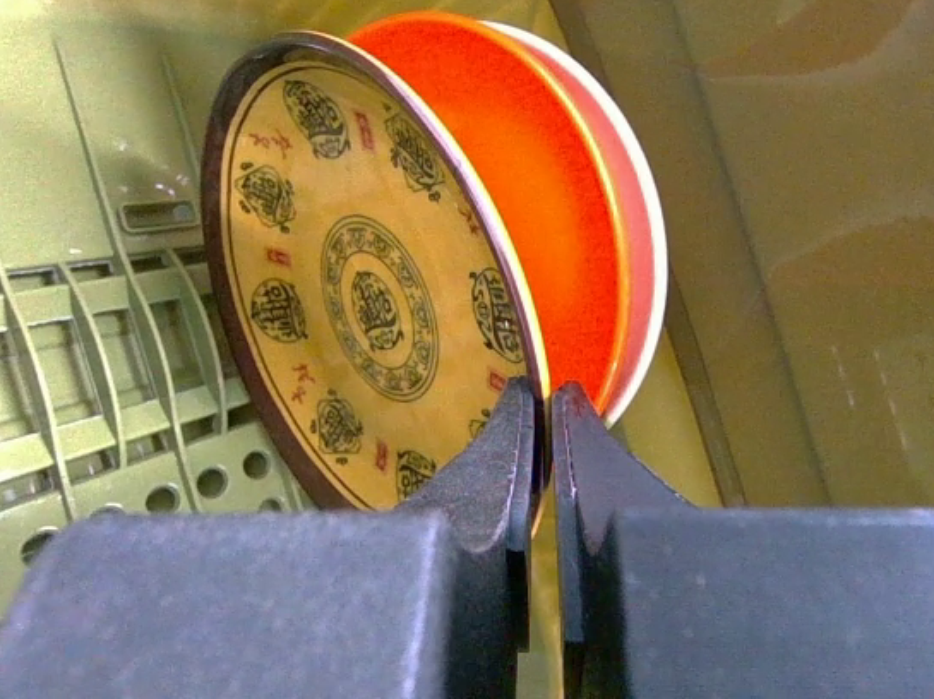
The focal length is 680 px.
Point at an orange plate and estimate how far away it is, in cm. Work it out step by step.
Pixel: (504, 108)
Endpoints: (427, 13), (623, 348)
Apparent span = √((623 − 427)² + (348 − 13)²) = 388 px
Real span ≈ 10.3 cm
Distance from the camera = focal length × real span / apparent span = 680 × 10.3 / 388 = 18.1 cm
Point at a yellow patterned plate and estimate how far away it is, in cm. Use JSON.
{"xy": [371, 288], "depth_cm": 17.7}
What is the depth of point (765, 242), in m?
0.23
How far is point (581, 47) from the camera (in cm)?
23.9
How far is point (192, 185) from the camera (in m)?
0.24
